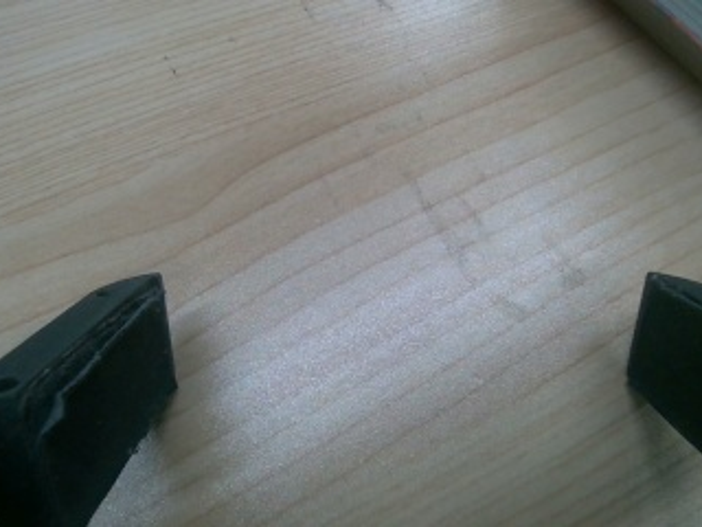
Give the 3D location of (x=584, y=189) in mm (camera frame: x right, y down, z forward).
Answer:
(57, -18, 115)

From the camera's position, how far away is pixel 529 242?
11.0 centimetres

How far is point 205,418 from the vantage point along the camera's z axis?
96 millimetres

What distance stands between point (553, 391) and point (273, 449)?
2.28 inches

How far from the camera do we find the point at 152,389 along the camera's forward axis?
79mm

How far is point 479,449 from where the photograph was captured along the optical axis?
9.3 cm

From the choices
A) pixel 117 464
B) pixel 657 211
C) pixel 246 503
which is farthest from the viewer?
pixel 657 211

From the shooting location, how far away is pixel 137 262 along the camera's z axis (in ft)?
0.356

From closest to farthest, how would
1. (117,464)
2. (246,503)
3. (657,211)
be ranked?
1. (117,464)
2. (246,503)
3. (657,211)

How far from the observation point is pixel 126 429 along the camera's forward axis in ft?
0.234

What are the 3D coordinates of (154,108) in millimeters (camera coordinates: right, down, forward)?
(-52, -41, 125)

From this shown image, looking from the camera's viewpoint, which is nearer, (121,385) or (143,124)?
(121,385)

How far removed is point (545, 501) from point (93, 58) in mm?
156

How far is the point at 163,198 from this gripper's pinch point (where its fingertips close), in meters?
0.059

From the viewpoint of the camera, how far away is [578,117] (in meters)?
0.124

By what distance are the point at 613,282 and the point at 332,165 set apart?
7.0 centimetres

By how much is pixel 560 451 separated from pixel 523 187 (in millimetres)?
60

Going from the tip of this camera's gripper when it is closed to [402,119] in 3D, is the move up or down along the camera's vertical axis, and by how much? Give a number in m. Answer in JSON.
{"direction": "up", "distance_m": 0.045}

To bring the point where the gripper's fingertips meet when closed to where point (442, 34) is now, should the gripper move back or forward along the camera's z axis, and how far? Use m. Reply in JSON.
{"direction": "forward", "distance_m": 0.022}

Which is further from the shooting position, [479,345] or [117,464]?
[479,345]

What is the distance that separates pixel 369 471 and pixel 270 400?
0.078ft

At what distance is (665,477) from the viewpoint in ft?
0.298

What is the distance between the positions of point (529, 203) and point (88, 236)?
0.105 m

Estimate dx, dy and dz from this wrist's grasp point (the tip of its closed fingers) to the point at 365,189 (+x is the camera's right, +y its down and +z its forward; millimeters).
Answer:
(-6, -25, 2)

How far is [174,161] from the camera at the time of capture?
119 millimetres

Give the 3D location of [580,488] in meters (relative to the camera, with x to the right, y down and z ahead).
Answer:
(0.044, 0.043, 0.090)

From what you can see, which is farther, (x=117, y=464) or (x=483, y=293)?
(x=483, y=293)
